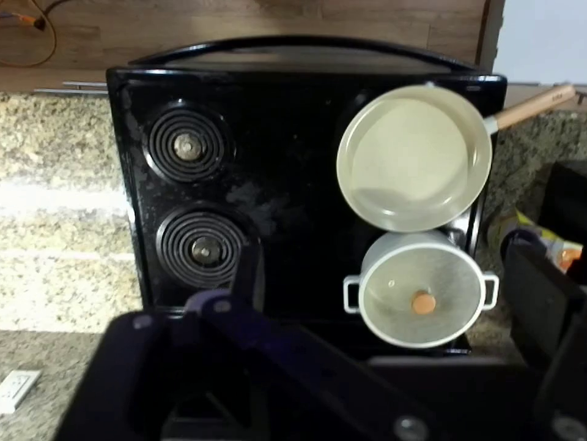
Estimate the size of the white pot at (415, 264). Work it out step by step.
Physical span ≈ 24.0 cm
Edges: (383, 339), (455, 246)
Apparent span = √((455 − 383)² + (339 − 246)²) = 118 px
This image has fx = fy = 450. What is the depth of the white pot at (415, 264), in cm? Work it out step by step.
Distance = focal length × physical span ÷ apparent span = 450 × 24.0 ÷ 118 = 91.5 cm
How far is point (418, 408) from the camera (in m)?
0.073
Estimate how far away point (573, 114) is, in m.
0.758
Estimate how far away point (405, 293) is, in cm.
94.0
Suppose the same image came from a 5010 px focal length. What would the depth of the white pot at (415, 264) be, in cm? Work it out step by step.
Distance = focal length × physical span ÷ apparent span = 5010 × 24.0 ÷ 118 = 1019.0 cm
